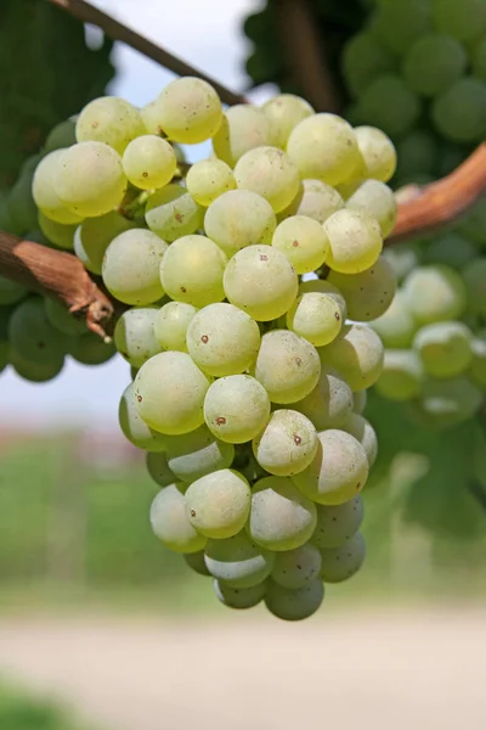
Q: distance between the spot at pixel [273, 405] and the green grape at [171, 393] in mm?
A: ~23 mm
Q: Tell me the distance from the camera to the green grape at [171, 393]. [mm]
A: ~300 mm
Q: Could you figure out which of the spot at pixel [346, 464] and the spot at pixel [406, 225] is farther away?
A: the spot at pixel [406, 225]
